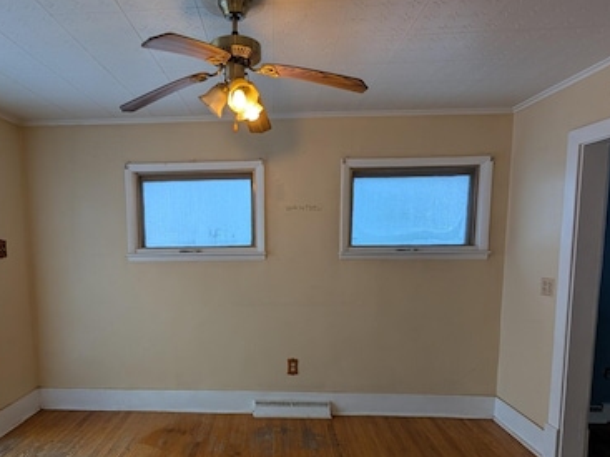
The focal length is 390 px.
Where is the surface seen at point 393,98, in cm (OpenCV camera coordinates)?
(57, -88, 307)

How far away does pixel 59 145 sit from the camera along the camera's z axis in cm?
307

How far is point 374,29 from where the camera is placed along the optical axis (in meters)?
2.03

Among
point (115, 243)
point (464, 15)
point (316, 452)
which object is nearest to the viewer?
point (464, 15)

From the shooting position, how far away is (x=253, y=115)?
1.69m

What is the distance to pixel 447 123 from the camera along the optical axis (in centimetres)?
339

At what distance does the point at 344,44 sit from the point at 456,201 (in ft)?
5.93

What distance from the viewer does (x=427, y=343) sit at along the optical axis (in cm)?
333

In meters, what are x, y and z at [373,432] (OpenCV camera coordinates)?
(0.49, 1.58, 2.94)

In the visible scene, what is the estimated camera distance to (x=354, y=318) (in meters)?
3.28

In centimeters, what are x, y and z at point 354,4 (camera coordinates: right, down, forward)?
(17, -90, 181)

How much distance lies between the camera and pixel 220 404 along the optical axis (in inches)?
124

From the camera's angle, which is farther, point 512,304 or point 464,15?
point 512,304

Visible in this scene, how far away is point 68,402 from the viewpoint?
9.83 feet

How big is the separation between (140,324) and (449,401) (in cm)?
266

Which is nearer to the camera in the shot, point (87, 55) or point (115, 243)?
point (87, 55)

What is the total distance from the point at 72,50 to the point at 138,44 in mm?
366

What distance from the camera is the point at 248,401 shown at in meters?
3.16

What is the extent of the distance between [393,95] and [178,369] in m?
2.69

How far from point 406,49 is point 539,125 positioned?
1.39m

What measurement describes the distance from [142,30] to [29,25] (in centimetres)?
50

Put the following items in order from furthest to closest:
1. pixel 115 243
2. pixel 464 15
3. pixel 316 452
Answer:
pixel 115 243, pixel 316 452, pixel 464 15
